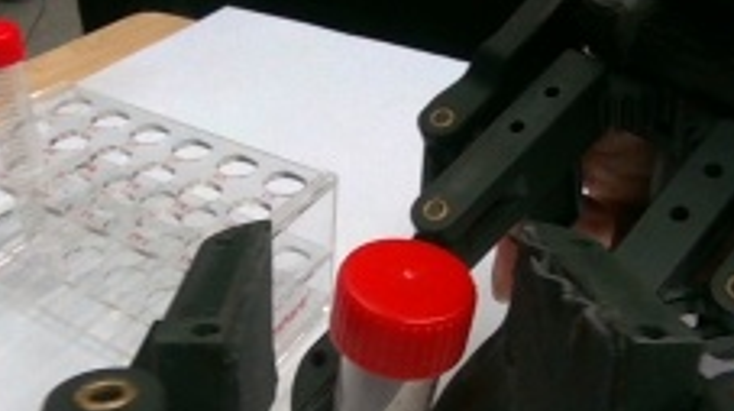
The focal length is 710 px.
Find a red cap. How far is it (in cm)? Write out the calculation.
Location: (402, 289)
Endpoints: (334, 309), (473, 309)
Size in the image = 473 - 334 = 139 px
True size ≈ 2.0 cm
Distance = focal length · true size / size in the image = 710 · 2.0 / 139 = 10.2 cm
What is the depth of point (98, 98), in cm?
33.6
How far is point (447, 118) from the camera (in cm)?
14.9
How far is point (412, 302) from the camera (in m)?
0.100
